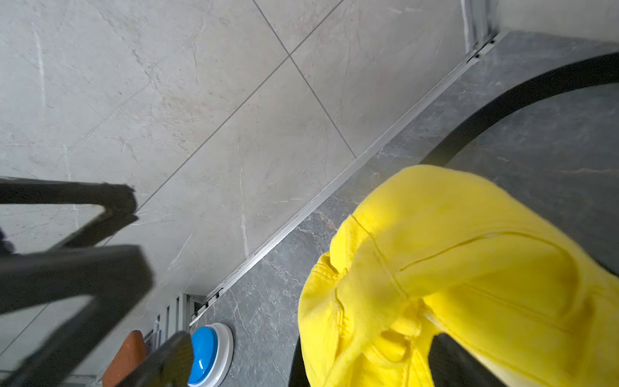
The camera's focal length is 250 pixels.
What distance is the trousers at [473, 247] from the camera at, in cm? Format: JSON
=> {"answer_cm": 14.4}
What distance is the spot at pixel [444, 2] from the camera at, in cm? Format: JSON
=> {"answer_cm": 38.9}
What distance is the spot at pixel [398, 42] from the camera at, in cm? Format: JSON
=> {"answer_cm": 39.9}
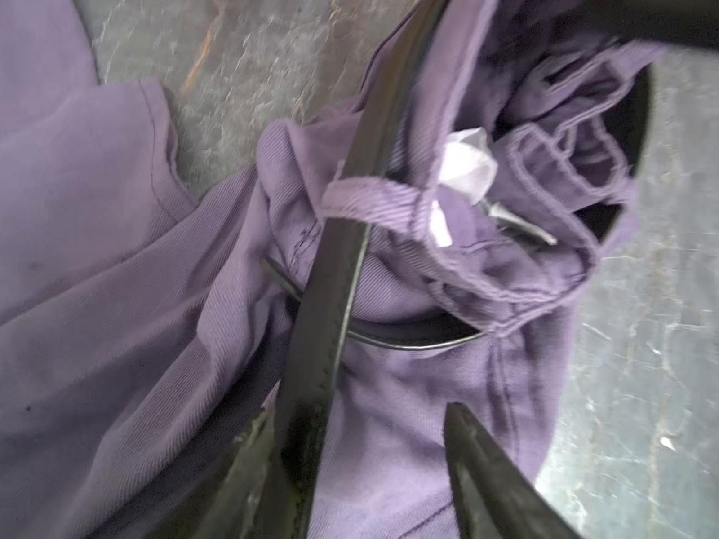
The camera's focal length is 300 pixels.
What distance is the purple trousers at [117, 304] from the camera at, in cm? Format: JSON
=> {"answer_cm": 16.9}
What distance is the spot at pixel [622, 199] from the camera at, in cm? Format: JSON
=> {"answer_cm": 13.3}
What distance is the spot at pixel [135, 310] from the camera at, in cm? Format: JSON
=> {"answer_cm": 17.1}
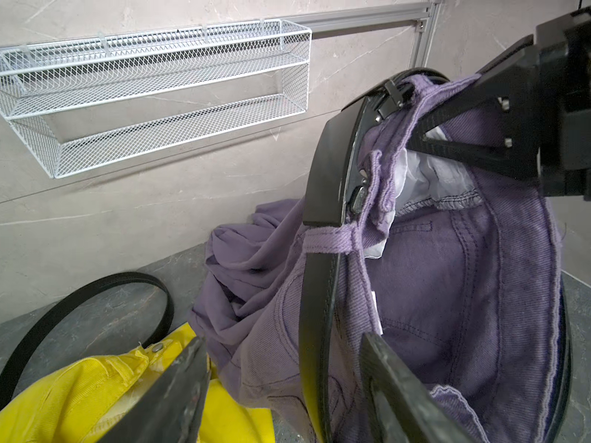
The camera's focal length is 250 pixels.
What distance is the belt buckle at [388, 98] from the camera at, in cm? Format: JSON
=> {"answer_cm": 12.9}
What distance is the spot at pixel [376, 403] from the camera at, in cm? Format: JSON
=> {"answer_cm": 7.7}
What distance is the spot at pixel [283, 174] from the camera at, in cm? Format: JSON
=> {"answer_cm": 67.6}
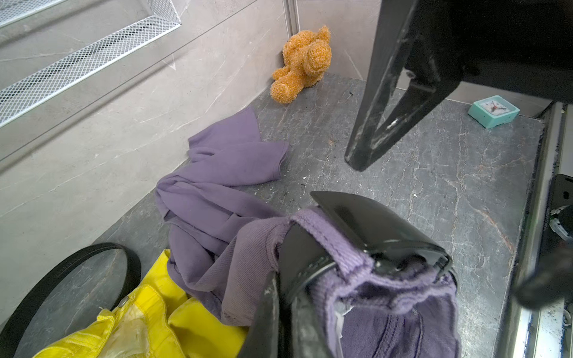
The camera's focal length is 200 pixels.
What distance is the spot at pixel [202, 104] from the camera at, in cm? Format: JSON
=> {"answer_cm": 58.8}
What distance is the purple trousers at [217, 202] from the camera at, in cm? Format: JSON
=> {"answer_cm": 43.6}
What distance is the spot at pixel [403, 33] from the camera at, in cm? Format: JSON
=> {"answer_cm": 8.6}
